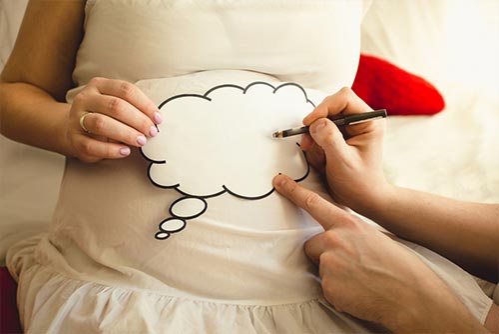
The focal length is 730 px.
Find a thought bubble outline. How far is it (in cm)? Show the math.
Pixel: (226, 189)
Endpoints: (156, 237), (283, 83)
Size in pixels = √((283 − 156)² + (237 − 83)²) = 200 px
Physical size ≈ 25.0 cm
Depth = focal length × physical size ÷ size in pixels = 730 × 25.0 ÷ 200 = 91.2 cm
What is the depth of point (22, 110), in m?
1.043
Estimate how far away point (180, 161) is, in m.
0.937
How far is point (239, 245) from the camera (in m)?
0.919
